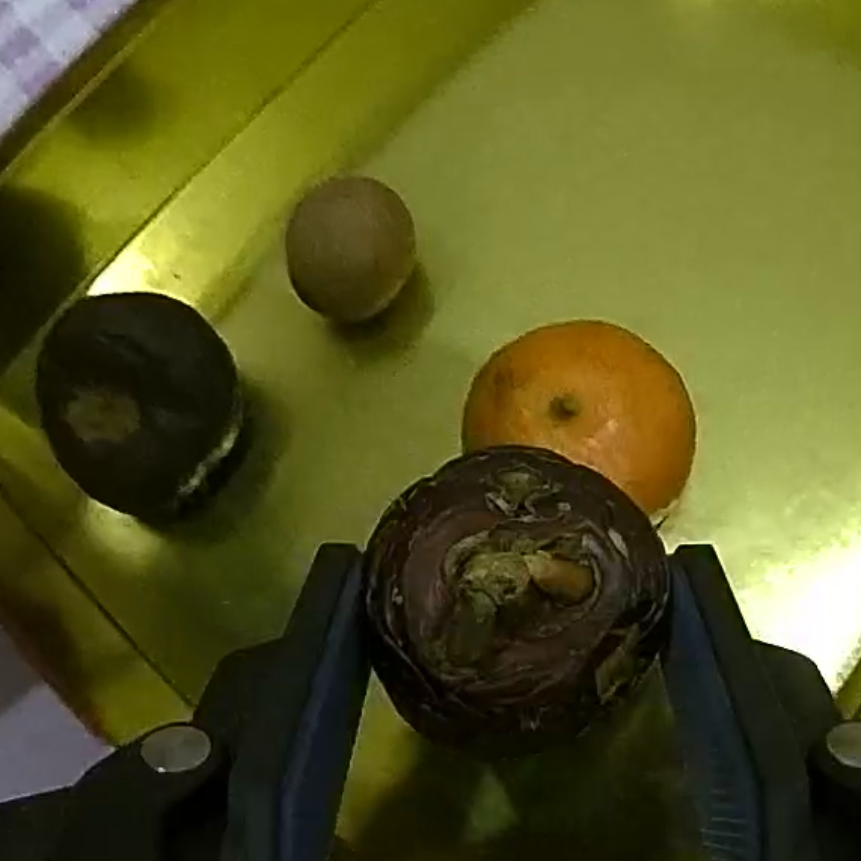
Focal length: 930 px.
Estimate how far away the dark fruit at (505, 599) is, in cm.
11.1
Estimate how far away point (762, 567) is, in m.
0.151
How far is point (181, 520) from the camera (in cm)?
16.6
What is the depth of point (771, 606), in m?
0.148
